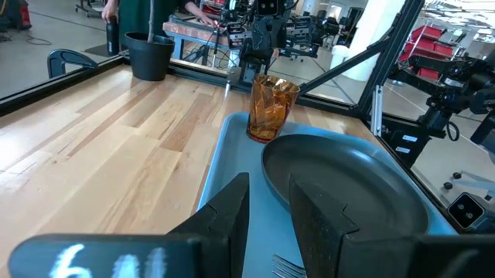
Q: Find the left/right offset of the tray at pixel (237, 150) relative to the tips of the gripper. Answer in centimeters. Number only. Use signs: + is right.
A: -3.2
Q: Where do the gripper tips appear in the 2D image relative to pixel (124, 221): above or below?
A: above
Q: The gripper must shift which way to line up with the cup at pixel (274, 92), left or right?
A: right
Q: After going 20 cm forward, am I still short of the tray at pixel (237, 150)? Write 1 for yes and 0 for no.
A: 1
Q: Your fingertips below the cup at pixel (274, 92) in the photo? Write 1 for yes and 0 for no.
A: 1
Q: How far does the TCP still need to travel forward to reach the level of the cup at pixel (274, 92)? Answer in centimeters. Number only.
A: 35.4
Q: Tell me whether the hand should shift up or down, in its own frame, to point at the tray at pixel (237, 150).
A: down
